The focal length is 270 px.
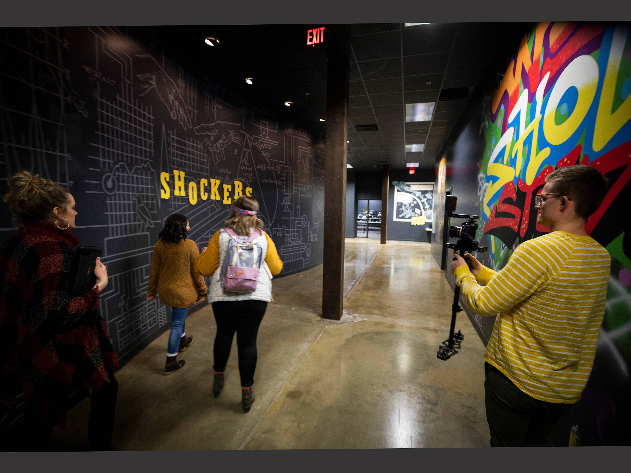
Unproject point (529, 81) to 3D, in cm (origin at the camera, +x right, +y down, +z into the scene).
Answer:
(183, -133, 228)

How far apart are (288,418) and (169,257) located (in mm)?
1568

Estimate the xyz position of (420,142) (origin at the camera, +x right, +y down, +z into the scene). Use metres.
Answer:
(3.09, -2.78, 7.87)

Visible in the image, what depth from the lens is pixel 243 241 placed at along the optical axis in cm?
174

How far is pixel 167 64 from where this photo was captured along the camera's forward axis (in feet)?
10.2

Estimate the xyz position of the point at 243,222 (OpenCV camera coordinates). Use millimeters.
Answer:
(-474, -93, 1763)

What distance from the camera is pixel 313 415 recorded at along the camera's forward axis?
189 cm

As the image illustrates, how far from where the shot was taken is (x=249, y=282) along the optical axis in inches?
67.1

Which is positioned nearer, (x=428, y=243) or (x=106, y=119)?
(x=106, y=119)

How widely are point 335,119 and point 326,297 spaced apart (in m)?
2.33

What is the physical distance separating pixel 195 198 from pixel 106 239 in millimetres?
1433

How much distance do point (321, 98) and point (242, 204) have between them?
3.82 m

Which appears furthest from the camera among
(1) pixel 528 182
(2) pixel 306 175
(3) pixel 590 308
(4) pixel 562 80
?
(2) pixel 306 175

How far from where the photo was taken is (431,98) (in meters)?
4.75

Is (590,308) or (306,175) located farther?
(306,175)

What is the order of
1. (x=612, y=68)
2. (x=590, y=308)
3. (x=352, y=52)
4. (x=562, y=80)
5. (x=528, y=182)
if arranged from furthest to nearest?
(x=352, y=52) → (x=528, y=182) → (x=562, y=80) → (x=612, y=68) → (x=590, y=308)

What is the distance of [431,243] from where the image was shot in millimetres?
10039

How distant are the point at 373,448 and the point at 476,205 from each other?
3301 millimetres

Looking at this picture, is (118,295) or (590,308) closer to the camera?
(590,308)

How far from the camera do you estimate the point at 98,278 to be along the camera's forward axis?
4.33ft

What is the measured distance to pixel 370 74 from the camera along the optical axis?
3.91 meters

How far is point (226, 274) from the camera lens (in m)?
1.70

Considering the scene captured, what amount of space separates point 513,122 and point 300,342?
3.11m
